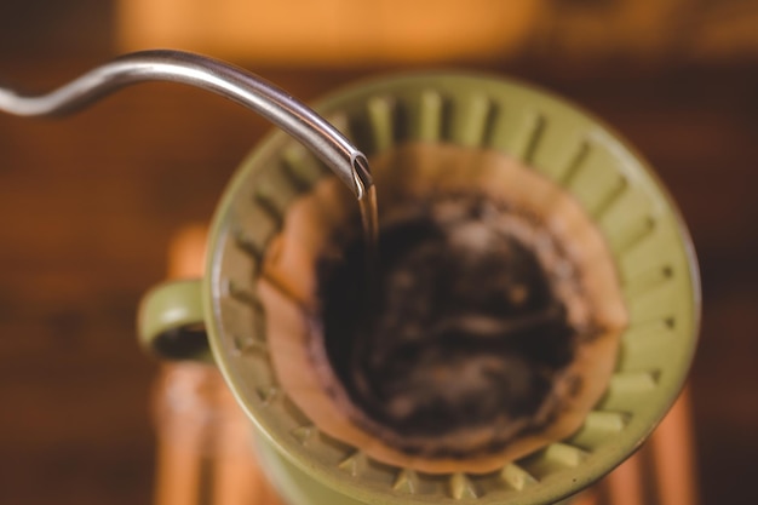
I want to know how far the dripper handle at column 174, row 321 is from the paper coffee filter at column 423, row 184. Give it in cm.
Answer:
They're about 8.2 cm apart.
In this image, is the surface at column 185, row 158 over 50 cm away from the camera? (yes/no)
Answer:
No
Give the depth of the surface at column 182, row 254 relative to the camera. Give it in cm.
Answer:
It's roughly 36.5 cm from the lens.
